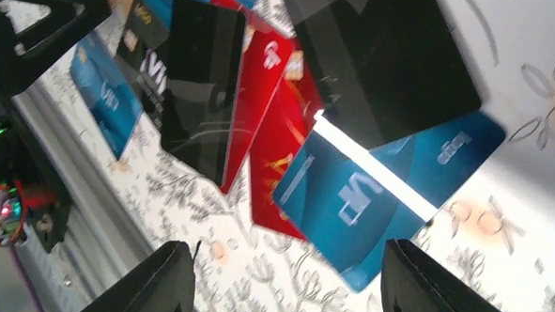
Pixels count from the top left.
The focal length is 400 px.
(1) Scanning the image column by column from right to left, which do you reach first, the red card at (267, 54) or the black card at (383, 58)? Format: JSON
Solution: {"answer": "the black card"}
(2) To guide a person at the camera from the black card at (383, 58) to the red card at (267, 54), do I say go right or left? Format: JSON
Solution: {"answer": "left"}
